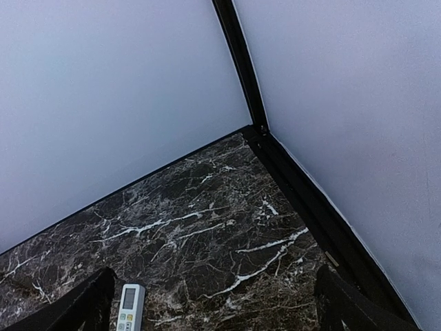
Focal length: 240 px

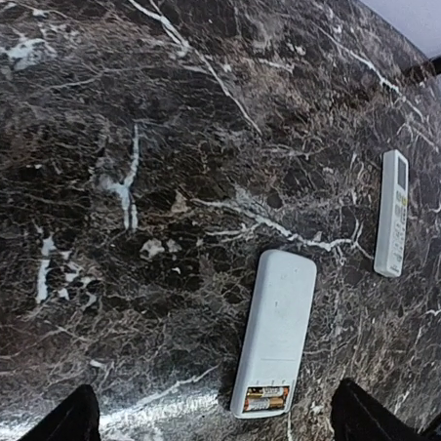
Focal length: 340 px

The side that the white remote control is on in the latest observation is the right.
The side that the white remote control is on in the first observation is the left.
